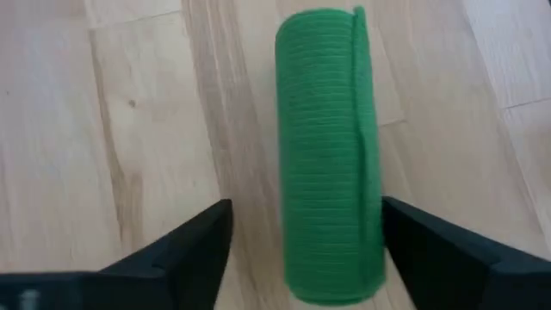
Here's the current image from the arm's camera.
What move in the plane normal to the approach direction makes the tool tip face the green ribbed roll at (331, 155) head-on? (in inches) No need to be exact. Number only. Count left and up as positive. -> 0, 1
